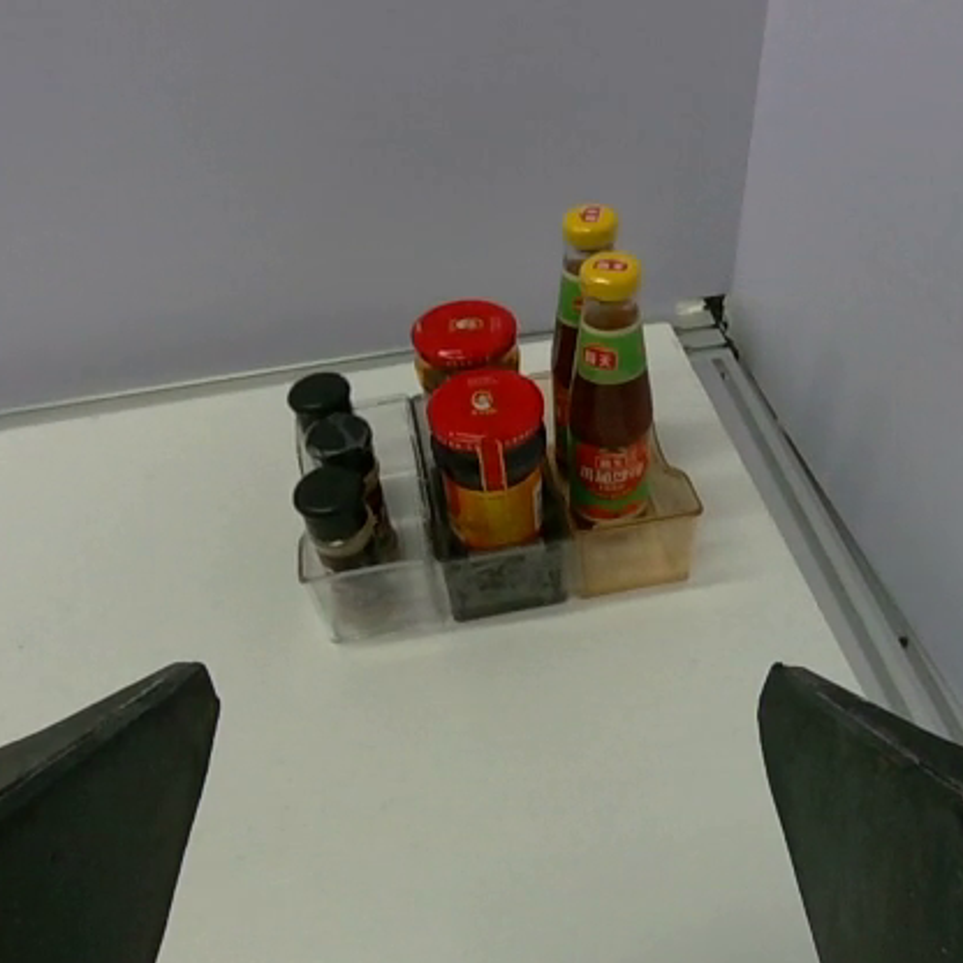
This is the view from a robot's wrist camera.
need to line the fingers up with the red-lidded jar at x=459, y=336, which way, left or right?
[A] right [B] left
Answer: B
need to line the fingers up with the sauce bottle at x=609, y=452, which way, left or right?
[A] right [B] left
Answer: A
need to line the fingers up with the three-compartment tray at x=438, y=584, which way, left or right?
[A] left [B] right
Answer: A
How far must the end effector move forward until its tips are level with the sauce bottle at x=609, y=452?
[A] 5 cm [B] 17 cm [C] 9 cm [D] 32 cm
Answer: D
Give the along-axis distance from the fingertip plane to the red-lidded jar at x=459, y=336.
[A] 161 cm [B] 37 cm [C] 77 cm
Answer: B
Give the along-axis distance from the fingertip plane to the three-compartment tray.
[A] 26 cm [B] 13 cm
Answer: A
